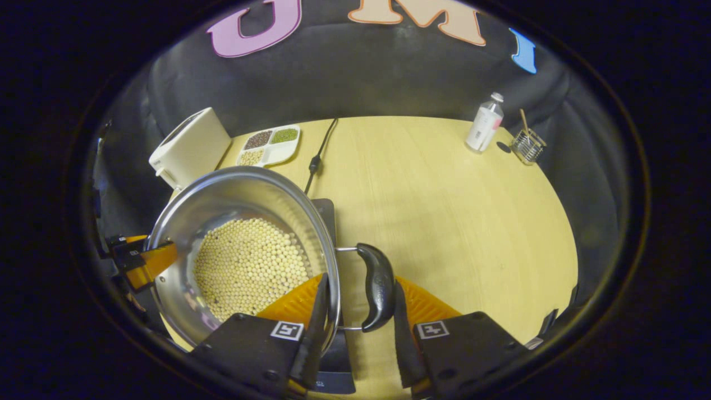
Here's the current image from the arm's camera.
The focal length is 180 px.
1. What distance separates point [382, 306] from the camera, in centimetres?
Approximately 10.8 cm.
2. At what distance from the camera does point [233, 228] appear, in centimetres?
About 21.1 cm.
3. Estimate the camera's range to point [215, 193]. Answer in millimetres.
About 181 mm.
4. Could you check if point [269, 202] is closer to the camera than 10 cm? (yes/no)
No.
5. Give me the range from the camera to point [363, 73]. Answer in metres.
Depth: 0.340 m.
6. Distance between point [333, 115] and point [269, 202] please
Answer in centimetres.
Roughly 38.4 cm in a straight line.
